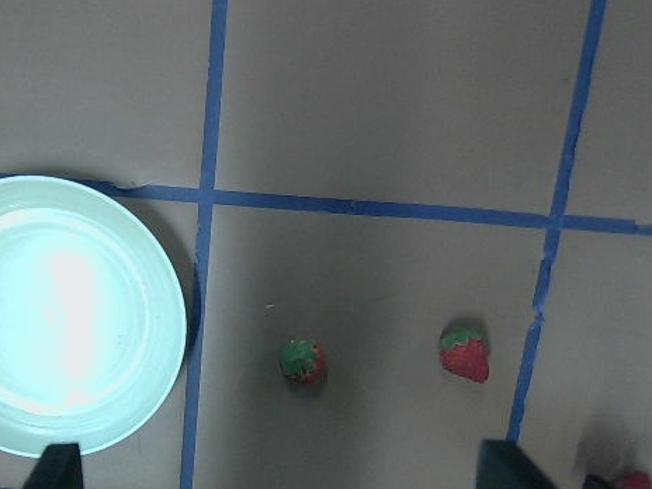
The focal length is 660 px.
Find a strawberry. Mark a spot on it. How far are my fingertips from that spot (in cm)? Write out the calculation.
Where the fingertips would meet: at (278, 461), depth: about 15.9 cm
Strawberry: at (464, 354), depth: about 43.8 cm
Ahead = object depth - fingertip depth = 43.8 - 15.9 = 27.9 cm
Right of the fingertips: about 14.5 cm
Down from the fingertips: about -0.4 cm
Distance = sqrt(ahead^2 + right^2 + down^2) = sqrt(27.9^2 + 14.5^2 + (-0.4)^2) = 31.4 cm
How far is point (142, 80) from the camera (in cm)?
42.8
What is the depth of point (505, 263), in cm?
45.3
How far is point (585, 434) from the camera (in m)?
0.483
